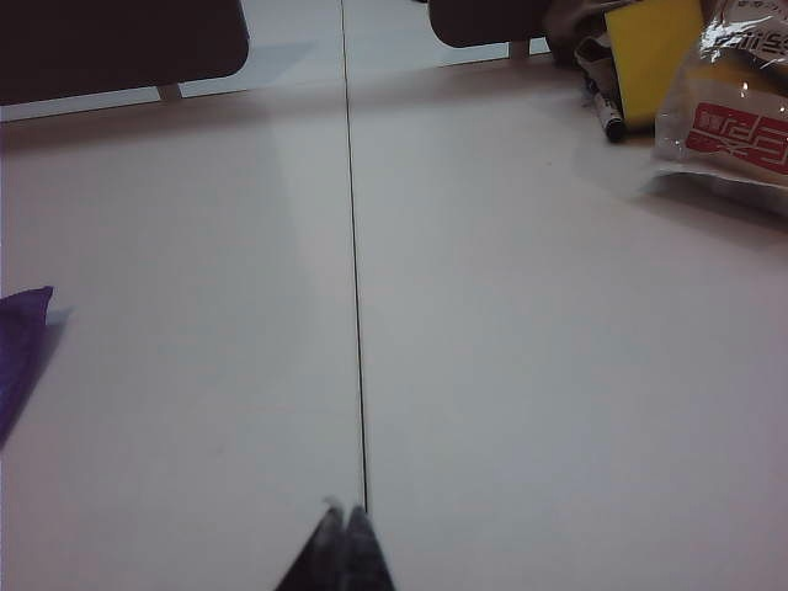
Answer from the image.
Input: If a rail moved the gripper sideways until it reached the plastic packet @ (733, 104), would it carry the gripper right or left in the camera image?
Output: right
Input: Would the plastic packet @ (733, 104) be in the half of this photo touching the neighbouring image if the neighbour went on the right?
Output: yes
Input: When the cloth @ (19, 339) is dragged toward the photo's centre, which side of it leads, left or right?
Output: right
